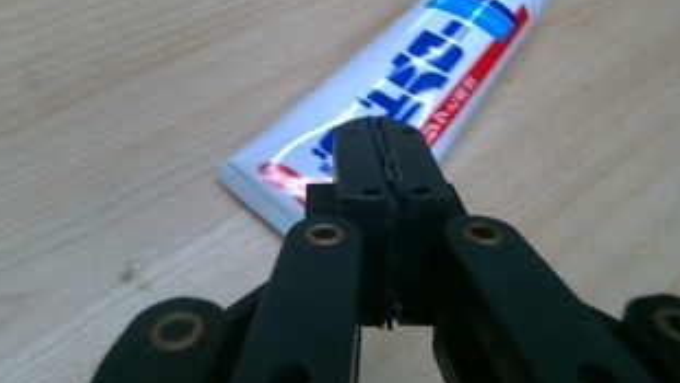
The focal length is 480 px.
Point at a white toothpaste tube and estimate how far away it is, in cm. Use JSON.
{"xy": [418, 79], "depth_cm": 18.5}
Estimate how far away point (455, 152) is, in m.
0.19
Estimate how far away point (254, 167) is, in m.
0.17
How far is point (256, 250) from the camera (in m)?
0.16
